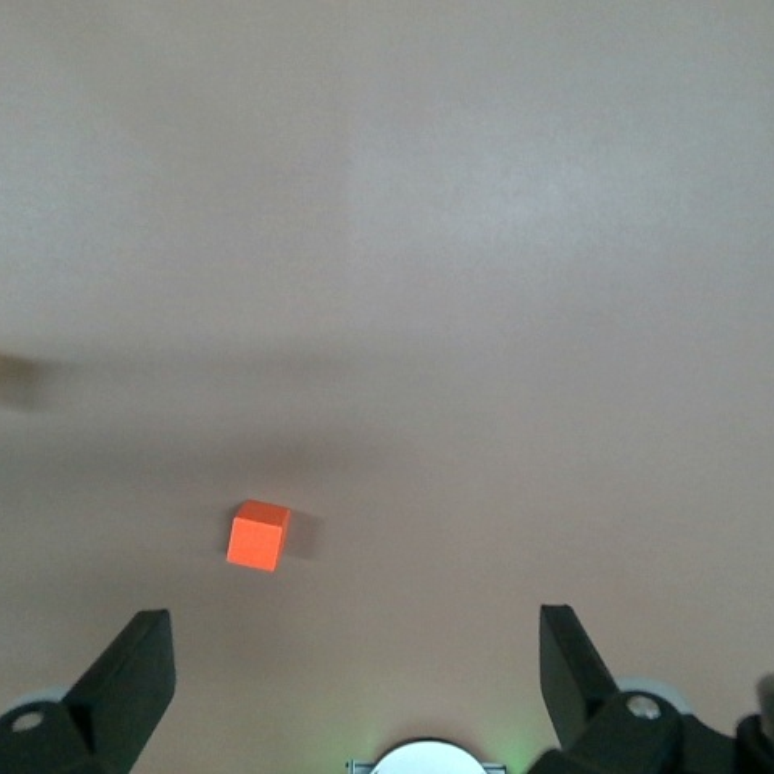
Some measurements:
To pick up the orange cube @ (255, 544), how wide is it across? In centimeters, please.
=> 5.3 centimeters
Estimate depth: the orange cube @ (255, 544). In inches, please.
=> 24.5 inches
